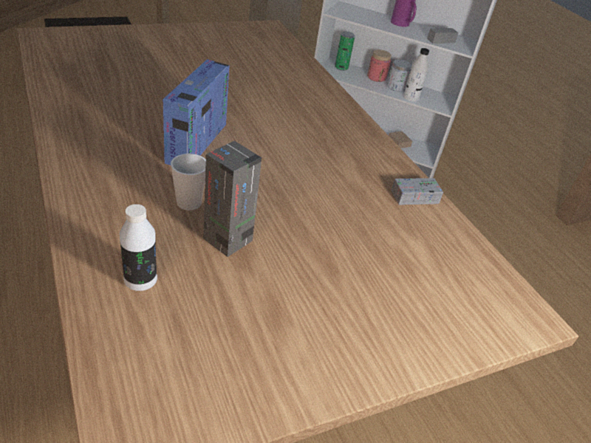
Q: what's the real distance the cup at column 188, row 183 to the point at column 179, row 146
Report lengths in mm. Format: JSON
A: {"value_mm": 151}
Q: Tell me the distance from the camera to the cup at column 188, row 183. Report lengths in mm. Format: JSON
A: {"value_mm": 1048}
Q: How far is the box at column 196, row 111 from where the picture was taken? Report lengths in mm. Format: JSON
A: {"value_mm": 1145}
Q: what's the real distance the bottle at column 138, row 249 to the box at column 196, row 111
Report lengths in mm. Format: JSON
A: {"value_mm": 390}
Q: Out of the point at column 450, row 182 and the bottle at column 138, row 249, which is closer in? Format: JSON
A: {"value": "bottle at column 138, row 249"}
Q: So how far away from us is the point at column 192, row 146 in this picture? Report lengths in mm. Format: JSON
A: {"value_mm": 1183}
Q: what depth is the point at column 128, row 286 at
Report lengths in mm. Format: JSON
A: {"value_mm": 927}
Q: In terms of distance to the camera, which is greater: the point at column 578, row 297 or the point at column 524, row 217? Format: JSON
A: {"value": "point at column 524, row 217"}
